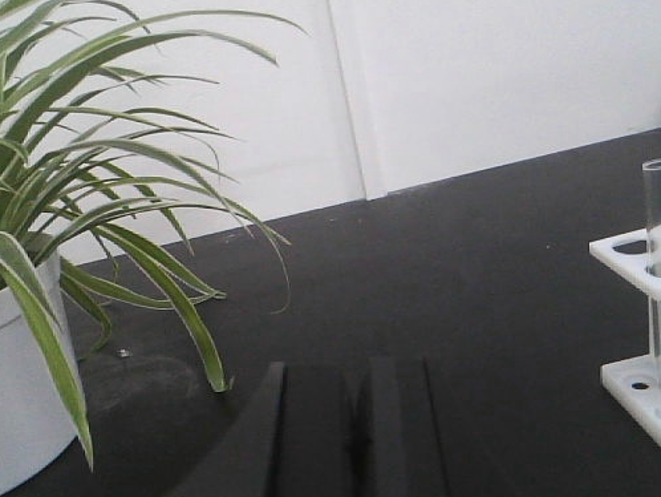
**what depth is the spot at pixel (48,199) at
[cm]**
43 centimetres

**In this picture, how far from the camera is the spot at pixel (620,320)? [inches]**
19 inches

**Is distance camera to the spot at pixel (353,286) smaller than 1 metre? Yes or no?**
Yes

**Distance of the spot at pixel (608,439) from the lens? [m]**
0.36 metres

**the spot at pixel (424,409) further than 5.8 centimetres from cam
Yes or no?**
Yes

